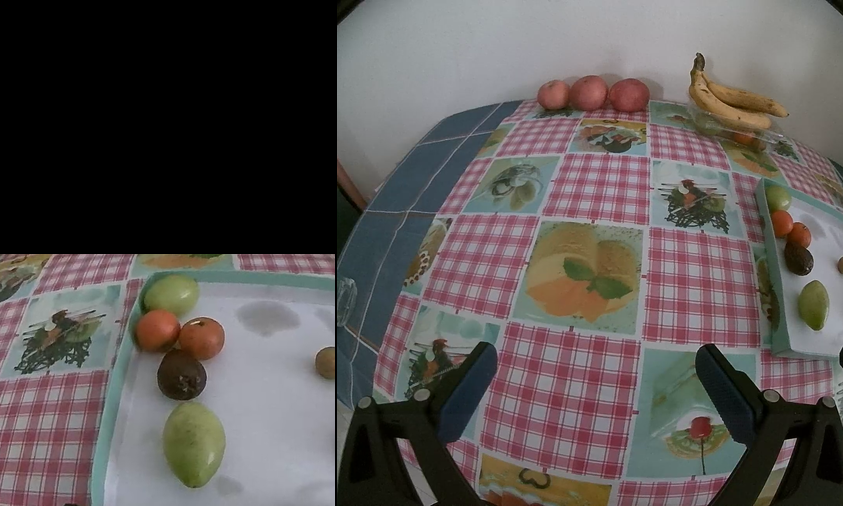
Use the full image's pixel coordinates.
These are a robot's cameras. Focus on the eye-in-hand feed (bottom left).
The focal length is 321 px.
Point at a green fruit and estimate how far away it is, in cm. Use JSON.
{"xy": [171, 294], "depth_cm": 26.1}
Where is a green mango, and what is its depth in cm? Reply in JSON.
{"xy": [193, 443], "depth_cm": 18.7}
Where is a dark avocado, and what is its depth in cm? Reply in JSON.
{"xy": [182, 375], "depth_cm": 22.3}
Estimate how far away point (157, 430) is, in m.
0.231
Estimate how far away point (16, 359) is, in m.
0.279
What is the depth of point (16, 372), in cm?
27.1
